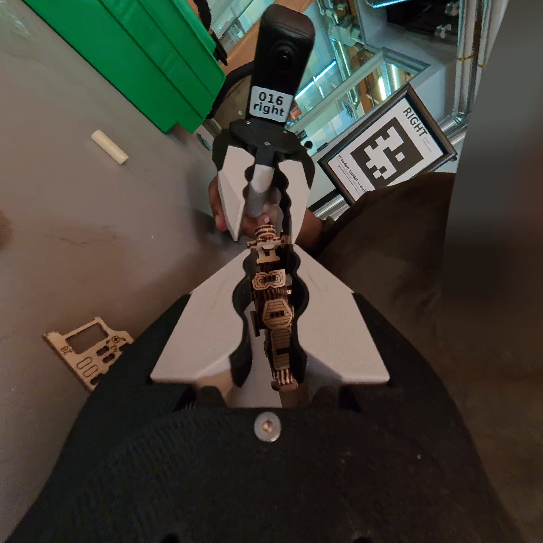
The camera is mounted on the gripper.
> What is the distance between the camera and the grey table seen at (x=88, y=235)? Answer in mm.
136
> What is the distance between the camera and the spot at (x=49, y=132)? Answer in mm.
150
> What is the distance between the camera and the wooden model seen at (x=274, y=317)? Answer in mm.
134
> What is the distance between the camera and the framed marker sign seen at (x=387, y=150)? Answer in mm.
684
